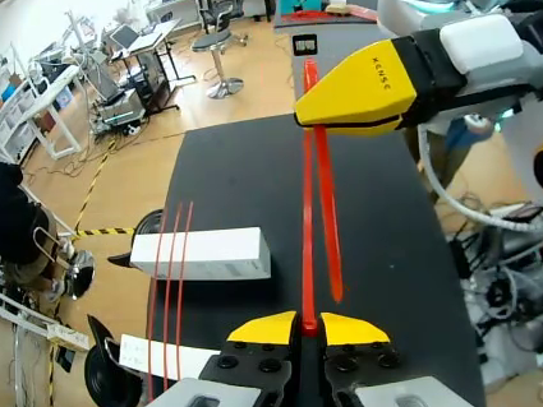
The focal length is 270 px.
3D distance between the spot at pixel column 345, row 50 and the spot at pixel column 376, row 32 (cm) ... 24
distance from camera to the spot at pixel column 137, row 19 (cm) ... 217
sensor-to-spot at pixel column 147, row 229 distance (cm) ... 112
